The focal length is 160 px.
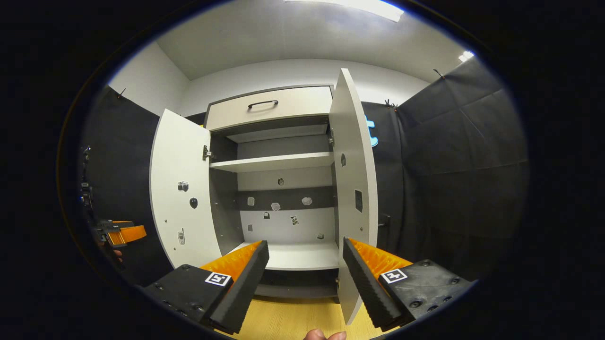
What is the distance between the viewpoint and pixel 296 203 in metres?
0.727

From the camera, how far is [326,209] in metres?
0.727

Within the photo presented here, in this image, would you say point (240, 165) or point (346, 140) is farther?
point (240, 165)

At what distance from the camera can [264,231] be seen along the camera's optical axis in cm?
71.0

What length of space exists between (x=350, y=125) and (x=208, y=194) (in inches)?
19.80

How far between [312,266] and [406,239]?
75.9cm

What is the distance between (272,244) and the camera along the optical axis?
0.675 m

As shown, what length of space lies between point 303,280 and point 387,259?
27.66 inches

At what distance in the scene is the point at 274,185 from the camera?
73.0cm

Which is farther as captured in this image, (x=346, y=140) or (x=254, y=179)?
(x=254, y=179)

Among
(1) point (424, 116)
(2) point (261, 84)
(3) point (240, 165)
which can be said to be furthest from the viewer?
(2) point (261, 84)

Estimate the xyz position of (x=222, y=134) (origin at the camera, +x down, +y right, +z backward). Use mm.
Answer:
(-178, -326, -531)

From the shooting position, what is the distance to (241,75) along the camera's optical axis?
1.237m

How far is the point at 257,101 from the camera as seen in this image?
0.465 meters

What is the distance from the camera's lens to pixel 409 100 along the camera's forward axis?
0.774 metres

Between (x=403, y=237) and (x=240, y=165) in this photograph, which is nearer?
(x=240, y=165)

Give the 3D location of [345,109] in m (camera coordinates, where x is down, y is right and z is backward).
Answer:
(-0.145, 0.084, -0.270)

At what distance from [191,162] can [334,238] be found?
74.1 cm

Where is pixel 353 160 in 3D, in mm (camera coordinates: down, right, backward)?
(-28, 93, -272)

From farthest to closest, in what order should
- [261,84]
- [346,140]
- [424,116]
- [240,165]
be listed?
[261,84] → [424,116] → [240,165] → [346,140]

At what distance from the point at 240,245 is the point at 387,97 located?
1.639 meters

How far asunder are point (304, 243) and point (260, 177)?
1.446ft

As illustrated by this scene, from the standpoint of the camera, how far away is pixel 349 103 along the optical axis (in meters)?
0.240
